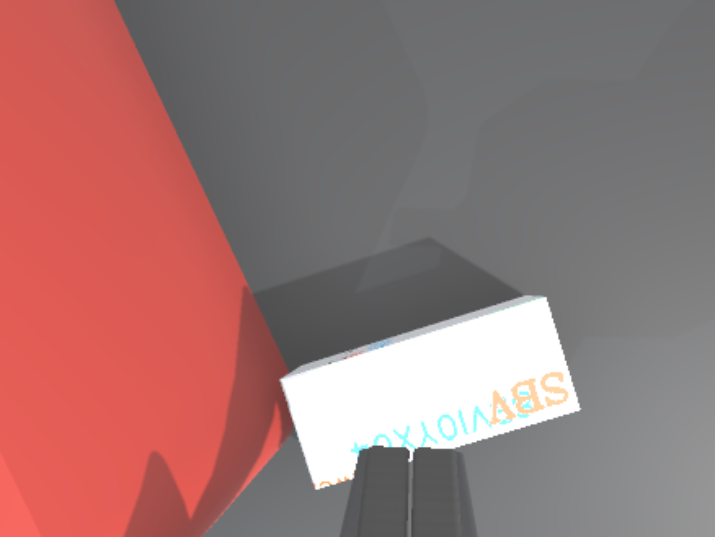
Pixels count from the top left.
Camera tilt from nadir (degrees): 7°
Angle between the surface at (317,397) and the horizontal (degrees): 0°
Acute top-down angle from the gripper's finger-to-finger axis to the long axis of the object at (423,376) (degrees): 19°
